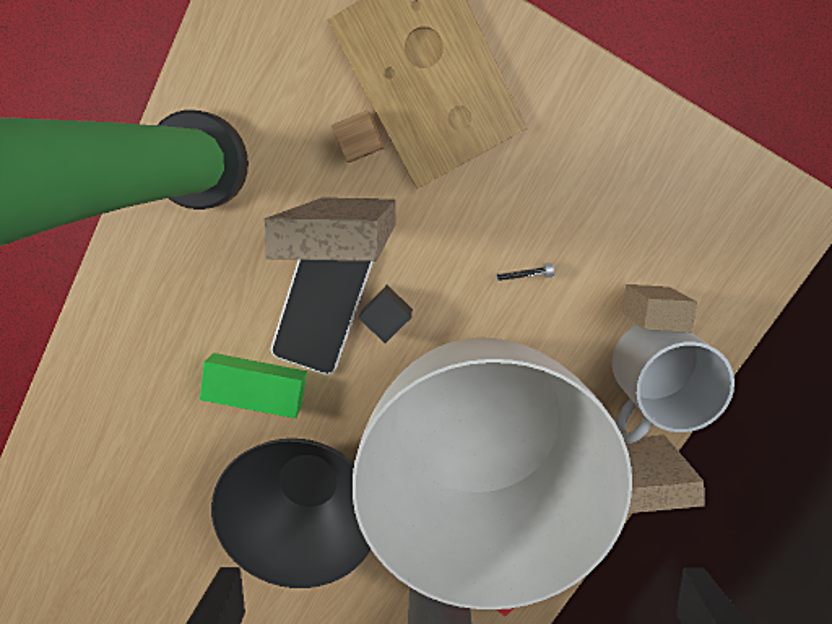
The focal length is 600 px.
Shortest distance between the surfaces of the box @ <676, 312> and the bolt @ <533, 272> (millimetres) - 73mm
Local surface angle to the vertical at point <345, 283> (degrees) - 90 deg
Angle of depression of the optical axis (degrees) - 76 deg
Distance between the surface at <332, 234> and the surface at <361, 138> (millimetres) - 186mm
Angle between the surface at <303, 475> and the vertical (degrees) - 90 deg
